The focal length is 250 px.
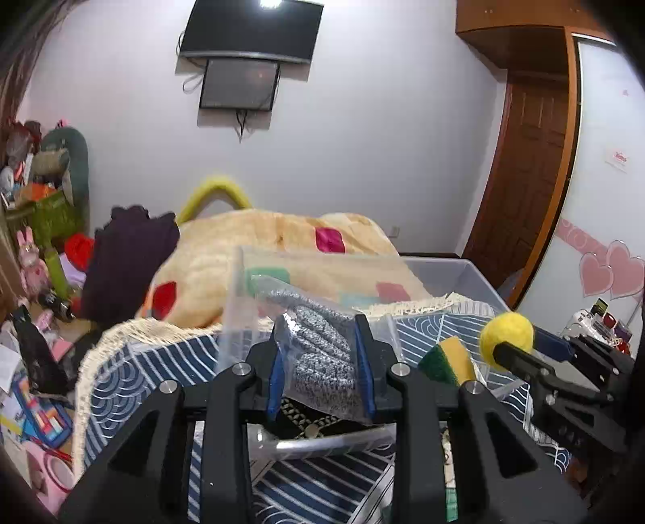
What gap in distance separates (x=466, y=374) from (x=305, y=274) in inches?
6.82

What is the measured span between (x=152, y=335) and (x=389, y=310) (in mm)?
260

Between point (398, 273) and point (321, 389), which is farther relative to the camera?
point (398, 273)

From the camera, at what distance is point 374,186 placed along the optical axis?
5.215ft

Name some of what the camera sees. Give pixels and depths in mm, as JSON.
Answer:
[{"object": "sponge", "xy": [446, 361], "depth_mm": 180}]

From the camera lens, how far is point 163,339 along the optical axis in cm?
19.2

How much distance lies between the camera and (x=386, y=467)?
0.429 feet

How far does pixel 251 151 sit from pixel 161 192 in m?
0.585

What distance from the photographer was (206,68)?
86.4cm

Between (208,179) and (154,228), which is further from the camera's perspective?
(208,179)

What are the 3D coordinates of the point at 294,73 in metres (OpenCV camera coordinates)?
(-0.156, -1.028, 1.073)

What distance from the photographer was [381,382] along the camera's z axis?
0.243 feet

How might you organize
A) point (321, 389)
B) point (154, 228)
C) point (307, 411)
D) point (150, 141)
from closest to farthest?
point (321, 389) → point (307, 411) → point (154, 228) → point (150, 141)

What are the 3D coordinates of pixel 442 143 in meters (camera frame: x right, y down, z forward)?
(0.894, -0.877, 1.556)

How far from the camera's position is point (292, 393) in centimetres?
10.6

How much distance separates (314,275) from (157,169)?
138.0 centimetres

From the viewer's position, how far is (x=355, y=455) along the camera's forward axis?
0.138 m

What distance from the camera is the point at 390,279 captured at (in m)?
0.251
